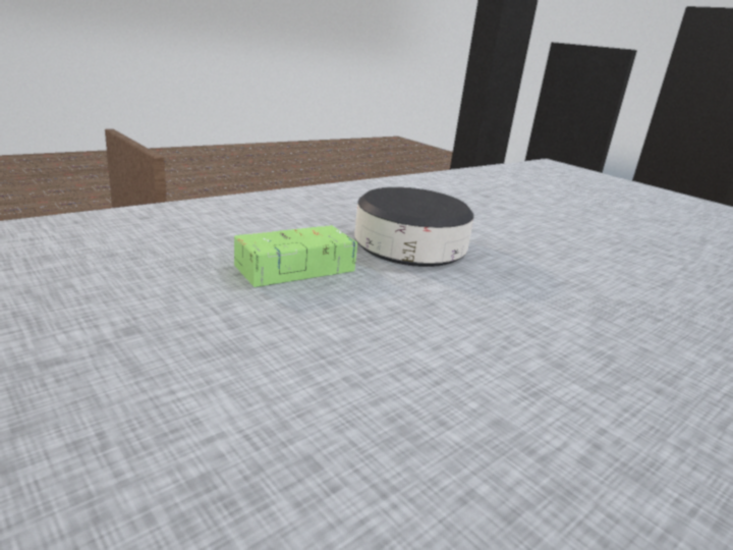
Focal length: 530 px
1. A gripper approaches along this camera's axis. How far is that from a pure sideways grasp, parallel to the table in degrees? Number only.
24
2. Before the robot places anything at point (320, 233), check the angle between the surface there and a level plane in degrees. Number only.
0
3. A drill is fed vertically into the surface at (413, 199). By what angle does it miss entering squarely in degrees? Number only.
0
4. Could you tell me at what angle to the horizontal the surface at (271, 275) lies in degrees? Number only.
90
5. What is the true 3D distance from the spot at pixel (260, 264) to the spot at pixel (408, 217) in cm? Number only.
11
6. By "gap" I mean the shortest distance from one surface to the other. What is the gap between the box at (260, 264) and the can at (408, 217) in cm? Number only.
2
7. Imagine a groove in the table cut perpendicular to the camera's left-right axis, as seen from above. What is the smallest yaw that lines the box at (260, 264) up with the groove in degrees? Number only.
55
